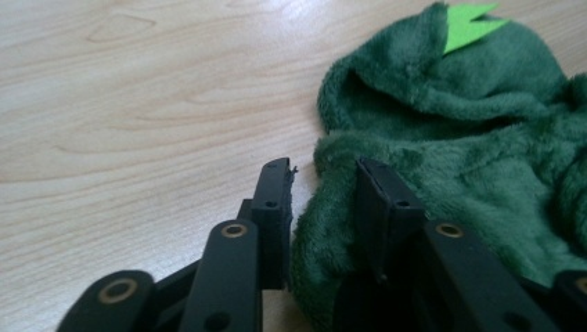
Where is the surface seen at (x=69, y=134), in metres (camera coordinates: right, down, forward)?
(-0.091, -0.013, 0.121)

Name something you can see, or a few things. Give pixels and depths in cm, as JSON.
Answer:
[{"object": "plush", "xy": [472, 139], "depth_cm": 10.7}]

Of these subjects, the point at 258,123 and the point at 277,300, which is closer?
the point at 277,300

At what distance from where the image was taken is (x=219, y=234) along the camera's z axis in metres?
0.069

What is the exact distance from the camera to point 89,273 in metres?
0.103

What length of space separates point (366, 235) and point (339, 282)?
0.014 metres

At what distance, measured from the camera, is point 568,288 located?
5.4 cm

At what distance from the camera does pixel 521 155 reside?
4.21 inches

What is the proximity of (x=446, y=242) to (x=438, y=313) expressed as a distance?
14mm

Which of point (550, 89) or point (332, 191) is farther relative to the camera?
point (550, 89)

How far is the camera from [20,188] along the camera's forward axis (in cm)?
11.1

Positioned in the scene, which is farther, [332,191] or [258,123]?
[258,123]

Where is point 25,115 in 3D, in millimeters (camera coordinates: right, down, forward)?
(-109, -21, 122)

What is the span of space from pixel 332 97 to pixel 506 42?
0.079m

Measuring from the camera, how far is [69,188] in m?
0.113

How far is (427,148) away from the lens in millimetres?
101

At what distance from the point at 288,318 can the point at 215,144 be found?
0.241 ft

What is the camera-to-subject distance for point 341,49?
0.157 meters
